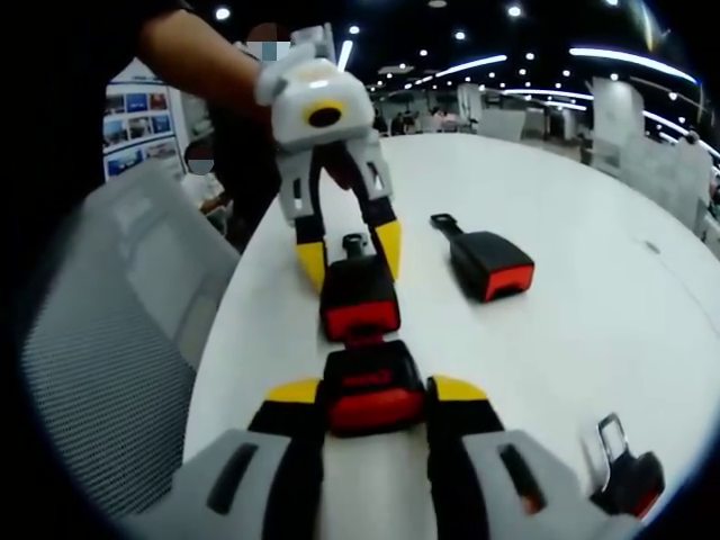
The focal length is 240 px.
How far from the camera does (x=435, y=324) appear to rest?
0.159 metres

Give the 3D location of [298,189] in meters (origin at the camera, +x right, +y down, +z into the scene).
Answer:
(-0.056, -0.070, 0.177)

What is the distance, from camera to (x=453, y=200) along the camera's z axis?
33.5cm

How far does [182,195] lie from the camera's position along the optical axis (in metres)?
0.228

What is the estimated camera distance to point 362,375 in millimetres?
106

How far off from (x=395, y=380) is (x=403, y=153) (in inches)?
31.49

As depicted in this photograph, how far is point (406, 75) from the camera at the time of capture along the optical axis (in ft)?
14.373

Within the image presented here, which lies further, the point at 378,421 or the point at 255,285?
the point at 255,285

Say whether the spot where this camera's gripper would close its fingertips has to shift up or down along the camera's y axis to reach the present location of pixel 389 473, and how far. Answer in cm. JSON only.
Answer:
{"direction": "down", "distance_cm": 3.5}

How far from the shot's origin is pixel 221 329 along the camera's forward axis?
18.3 centimetres

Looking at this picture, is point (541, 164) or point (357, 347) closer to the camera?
point (357, 347)

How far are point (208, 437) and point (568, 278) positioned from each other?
0.321m

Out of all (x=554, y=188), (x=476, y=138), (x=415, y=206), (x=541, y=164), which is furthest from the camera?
(x=476, y=138)

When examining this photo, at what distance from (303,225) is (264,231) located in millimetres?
200

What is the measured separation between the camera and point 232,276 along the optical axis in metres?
0.274

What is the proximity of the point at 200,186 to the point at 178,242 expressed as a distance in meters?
1.625

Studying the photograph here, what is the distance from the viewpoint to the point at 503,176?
17.19 inches

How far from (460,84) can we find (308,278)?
257.52 inches

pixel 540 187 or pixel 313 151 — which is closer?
pixel 313 151

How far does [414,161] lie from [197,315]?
2.041ft

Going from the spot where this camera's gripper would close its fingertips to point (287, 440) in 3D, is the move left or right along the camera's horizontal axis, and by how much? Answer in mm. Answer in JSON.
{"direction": "left", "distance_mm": 29}

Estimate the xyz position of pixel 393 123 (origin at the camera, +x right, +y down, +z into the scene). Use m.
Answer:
(0.621, -3.835, 5.066)

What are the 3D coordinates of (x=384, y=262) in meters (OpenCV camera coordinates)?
(0.012, -0.010, 0.188)

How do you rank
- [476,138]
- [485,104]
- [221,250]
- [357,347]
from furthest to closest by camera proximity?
[485,104], [476,138], [221,250], [357,347]

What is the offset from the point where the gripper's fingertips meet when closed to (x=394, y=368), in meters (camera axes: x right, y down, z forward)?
(0.008, -0.017, -0.017)

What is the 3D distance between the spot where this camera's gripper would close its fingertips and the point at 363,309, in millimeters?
45

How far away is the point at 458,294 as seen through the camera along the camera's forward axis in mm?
179
